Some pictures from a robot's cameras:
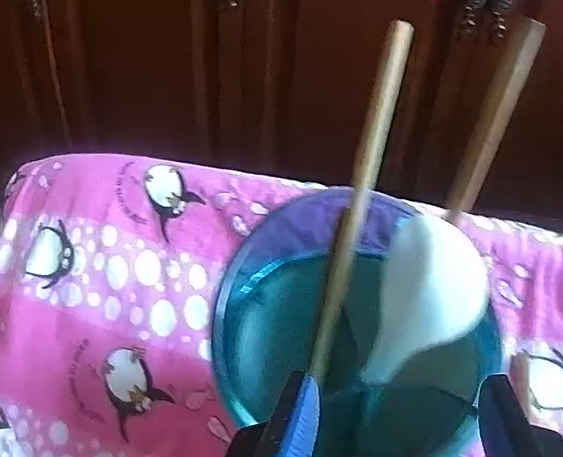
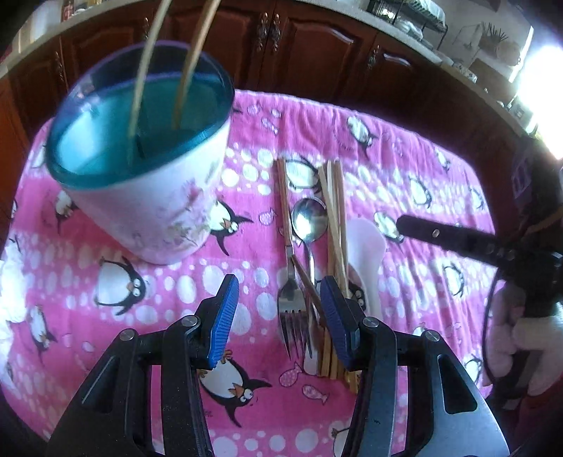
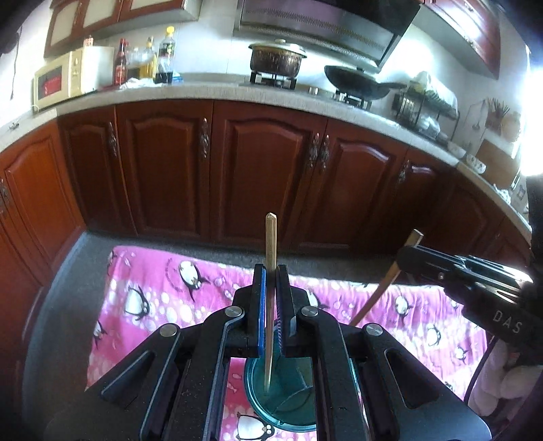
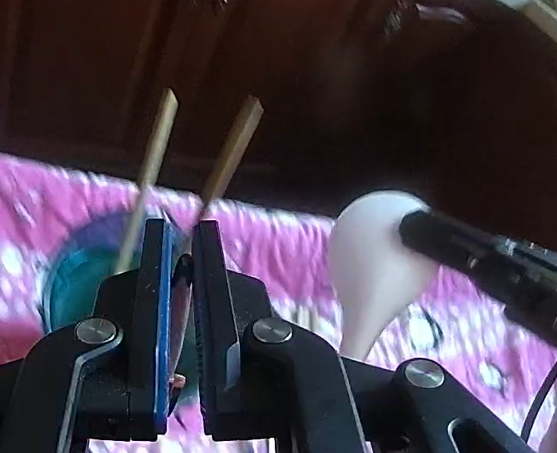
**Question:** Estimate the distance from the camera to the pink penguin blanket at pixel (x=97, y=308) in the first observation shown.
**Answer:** Approximately 32.5 cm.

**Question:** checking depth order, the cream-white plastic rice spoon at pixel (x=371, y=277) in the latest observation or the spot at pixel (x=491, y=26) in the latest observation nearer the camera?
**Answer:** Pretty sure it's the cream-white plastic rice spoon at pixel (x=371, y=277) in the latest observation.

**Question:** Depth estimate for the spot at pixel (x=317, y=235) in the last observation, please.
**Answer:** Looks like 50.2 cm.

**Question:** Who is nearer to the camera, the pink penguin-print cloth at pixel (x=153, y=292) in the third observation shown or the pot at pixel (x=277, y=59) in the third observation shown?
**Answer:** The pink penguin-print cloth is the nearer one.

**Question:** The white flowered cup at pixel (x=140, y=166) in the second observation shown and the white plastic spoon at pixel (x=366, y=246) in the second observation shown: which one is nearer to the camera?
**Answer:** The white flowered cup is closest.

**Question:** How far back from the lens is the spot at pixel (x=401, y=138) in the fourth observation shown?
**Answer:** The depth is 131.0 cm.

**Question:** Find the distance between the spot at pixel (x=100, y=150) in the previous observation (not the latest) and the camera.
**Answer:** Looks like 63.5 cm.

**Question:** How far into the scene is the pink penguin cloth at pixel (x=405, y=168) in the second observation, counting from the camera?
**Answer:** It's 27.9 cm away.

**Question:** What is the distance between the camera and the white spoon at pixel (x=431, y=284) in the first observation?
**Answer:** Around 20.2 cm.

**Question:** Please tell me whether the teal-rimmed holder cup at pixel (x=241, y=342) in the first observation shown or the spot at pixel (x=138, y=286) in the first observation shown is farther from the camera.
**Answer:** The more distant is the spot at pixel (x=138, y=286) in the first observation shown.

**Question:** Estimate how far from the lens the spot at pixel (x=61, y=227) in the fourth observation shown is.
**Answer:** Its depth is about 39.6 cm.

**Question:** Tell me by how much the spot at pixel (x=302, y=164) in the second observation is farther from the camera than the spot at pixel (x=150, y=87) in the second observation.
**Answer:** Roughly 13.6 cm farther from the camera.

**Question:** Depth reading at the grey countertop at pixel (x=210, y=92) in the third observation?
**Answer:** 56.3 cm or so.

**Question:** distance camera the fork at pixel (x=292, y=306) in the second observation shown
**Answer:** Somewhere near 16.7 cm.

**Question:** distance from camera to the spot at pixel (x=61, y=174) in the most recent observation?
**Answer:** About 40.6 cm.

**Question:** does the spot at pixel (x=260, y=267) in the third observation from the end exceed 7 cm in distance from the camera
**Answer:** Yes.

